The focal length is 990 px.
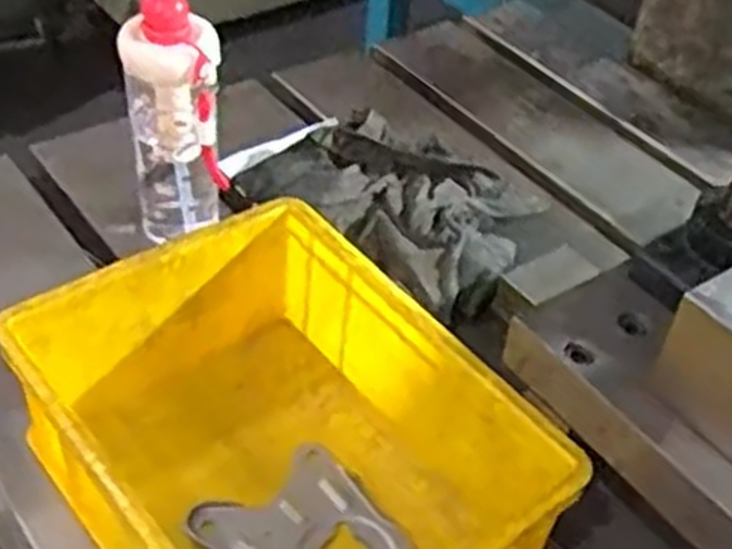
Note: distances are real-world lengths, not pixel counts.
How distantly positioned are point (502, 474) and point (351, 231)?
0.37 m

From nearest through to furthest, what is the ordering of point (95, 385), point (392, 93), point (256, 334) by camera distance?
point (95, 385) < point (256, 334) < point (392, 93)

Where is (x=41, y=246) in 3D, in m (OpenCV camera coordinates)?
(-0.368, -0.032, 1.118)

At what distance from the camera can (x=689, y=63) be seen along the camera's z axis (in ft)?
4.29

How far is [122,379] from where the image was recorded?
0.82 m

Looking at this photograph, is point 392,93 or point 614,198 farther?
point 392,93

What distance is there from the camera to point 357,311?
0.80m

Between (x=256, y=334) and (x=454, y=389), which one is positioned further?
(x=256, y=334)

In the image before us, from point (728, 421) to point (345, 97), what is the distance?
0.82 metres

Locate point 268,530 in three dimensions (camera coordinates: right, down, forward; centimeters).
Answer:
(-7.2, 19.0, 72.3)

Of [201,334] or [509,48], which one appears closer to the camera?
[201,334]

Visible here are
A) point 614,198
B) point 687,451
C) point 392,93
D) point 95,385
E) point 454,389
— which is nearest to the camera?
point 687,451

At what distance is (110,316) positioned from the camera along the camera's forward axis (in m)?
0.77

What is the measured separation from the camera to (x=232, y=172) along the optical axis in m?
1.08

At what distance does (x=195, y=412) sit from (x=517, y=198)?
0.43m

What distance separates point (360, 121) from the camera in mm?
1103

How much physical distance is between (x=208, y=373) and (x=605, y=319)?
363 millimetres

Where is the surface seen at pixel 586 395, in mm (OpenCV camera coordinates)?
(139, 77, 622)

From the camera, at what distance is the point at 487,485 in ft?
2.34

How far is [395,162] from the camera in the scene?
1.06 m

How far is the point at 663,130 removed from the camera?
1.20m

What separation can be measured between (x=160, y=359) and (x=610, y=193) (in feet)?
1.78

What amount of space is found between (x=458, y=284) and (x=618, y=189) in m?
0.30
